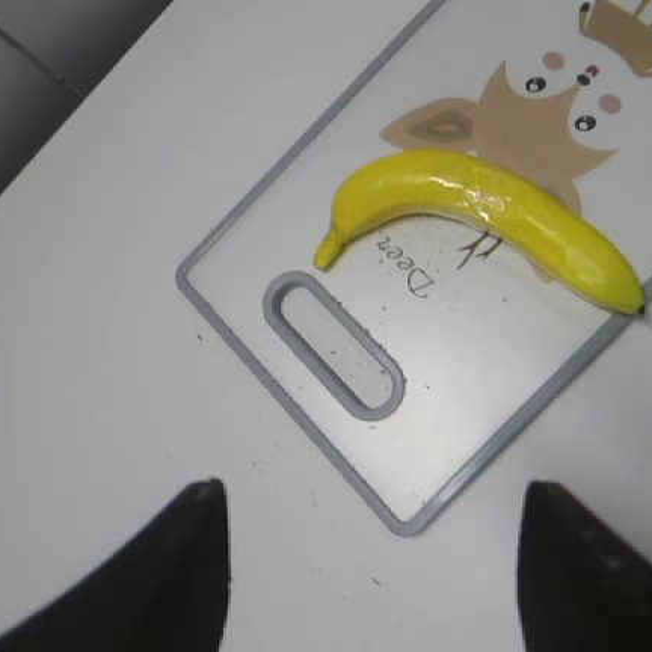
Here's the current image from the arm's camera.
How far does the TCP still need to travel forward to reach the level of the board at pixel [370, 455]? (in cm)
26.2 cm.
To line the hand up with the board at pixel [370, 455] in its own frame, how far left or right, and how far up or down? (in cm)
Right by 0.5 cm, down by 13.9 cm.
